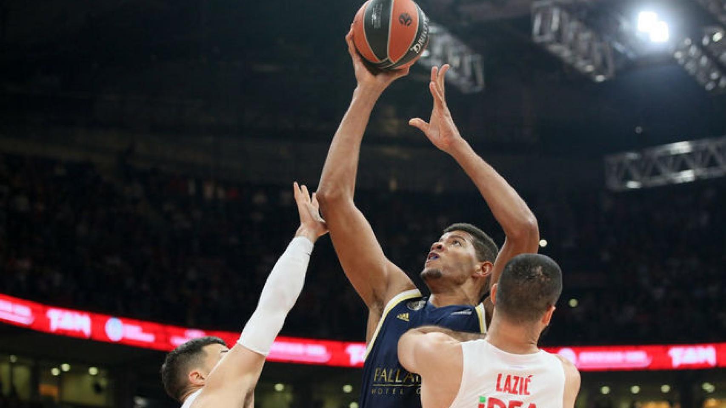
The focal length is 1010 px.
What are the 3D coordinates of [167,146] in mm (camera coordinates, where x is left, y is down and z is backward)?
(3843, -1122, -19781)

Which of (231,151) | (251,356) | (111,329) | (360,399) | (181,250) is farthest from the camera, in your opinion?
(231,151)

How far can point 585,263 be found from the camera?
778 inches

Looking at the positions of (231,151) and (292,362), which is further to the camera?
(231,151)

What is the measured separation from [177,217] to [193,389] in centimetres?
1452

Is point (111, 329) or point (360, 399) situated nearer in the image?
point (360, 399)

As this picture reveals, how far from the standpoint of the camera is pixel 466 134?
69.5 feet

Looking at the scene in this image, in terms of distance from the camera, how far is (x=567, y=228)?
21000mm

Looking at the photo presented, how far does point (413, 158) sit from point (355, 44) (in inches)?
683

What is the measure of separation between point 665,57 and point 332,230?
1414cm

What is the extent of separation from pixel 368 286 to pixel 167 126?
1596 cm

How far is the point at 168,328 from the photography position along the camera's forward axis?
14.9 meters

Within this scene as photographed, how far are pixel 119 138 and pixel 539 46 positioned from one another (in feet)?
26.7

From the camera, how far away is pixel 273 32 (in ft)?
61.5

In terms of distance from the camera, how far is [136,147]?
764 inches

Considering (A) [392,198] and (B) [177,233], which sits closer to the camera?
(B) [177,233]

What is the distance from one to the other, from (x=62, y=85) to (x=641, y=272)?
37.2ft

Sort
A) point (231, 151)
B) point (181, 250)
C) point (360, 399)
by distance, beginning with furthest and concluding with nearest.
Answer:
1. point (231, 151)
2. point (181, 250)
3. point (360, 399)

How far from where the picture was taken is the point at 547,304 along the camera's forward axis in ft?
9.89

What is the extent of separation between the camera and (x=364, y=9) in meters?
4.37

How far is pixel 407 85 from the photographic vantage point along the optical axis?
20.3 metres

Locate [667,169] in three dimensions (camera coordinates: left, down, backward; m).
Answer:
(-5.63, -0.63, -18.64)

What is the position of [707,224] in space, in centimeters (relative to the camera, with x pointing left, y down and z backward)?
(-675, 40, -1978)
